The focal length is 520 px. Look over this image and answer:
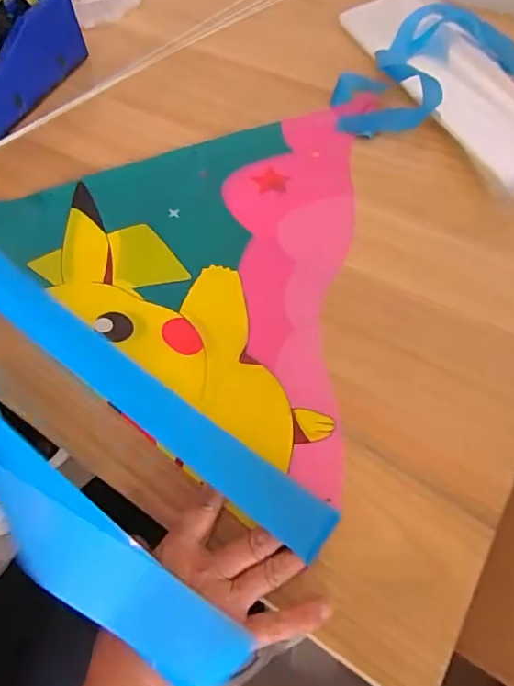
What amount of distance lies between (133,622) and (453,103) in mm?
605

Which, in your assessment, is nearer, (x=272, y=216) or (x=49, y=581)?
(x=49, y=581)

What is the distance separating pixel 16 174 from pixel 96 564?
46.6 cm

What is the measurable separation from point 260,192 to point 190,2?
42.7 centimetres

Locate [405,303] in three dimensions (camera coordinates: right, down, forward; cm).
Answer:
(13.3, -3.9, 49.6)

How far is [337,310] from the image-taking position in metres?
0.484

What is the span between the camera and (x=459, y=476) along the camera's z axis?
0.410 metres

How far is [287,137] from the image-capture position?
0.589 metres

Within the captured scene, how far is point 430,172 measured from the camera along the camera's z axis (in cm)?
56.8

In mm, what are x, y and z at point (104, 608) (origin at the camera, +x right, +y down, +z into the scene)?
(-88, 148, 299)

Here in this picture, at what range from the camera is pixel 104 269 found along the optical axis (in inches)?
19.91

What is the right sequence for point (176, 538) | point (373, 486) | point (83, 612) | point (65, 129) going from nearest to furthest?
point (83, 612) < point (176, 538) < point (373, 486) < point (65, 129)

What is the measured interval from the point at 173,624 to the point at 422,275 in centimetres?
36.4

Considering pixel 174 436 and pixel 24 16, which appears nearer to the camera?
pixel 174 436

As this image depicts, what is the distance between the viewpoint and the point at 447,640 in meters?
0.359

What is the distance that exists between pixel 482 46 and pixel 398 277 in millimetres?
382

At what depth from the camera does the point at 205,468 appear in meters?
0.368

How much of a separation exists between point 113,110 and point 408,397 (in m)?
0.497

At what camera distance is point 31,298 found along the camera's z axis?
1.291 feet

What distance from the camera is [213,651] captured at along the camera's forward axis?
0.303 metres

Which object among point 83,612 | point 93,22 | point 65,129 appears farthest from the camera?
point 93,22

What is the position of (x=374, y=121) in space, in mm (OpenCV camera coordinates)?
(133, -255, 593)
